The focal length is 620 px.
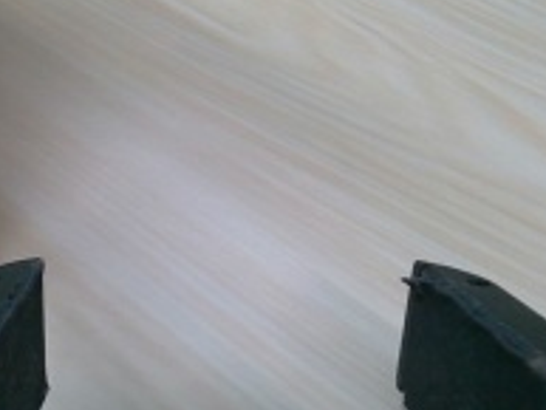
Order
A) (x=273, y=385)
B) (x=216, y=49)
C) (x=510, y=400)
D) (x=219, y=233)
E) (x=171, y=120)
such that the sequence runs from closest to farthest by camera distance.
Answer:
1. (x=510, y=400)
2. (x=273, y=385)
3. (x=219, y=233)
4. (x=171, y=120)
5. (x=216, y=49)

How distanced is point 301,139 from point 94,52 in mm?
67

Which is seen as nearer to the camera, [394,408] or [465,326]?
[465,326]

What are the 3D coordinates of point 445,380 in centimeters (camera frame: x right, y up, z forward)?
(2.3, -2.4, 8.9)

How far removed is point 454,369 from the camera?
0.284ft

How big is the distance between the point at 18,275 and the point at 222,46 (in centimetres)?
12.7

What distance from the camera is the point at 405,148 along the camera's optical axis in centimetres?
17.2

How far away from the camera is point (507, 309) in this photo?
0.08 metres

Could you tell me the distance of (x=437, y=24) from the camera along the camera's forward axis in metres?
0.21

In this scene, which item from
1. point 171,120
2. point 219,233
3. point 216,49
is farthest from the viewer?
point 216,49

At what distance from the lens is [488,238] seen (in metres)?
0.16

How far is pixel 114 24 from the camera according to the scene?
0.19 meters

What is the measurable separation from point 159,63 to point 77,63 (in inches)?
0.94

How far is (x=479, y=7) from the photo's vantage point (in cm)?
21.8

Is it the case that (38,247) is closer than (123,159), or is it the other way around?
(38,247)

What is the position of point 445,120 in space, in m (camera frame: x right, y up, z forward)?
(0.046, 0.023, 0.181)

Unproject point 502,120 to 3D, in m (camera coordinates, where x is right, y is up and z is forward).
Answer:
(0.061, 0.023, 0.184)

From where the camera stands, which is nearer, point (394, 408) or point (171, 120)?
point (394, 408)

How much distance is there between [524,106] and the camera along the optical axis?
0.622ft

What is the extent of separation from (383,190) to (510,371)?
8.9cm

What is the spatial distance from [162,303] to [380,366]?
1.86 inches

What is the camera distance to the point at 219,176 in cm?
15.6

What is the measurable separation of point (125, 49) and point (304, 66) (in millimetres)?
53
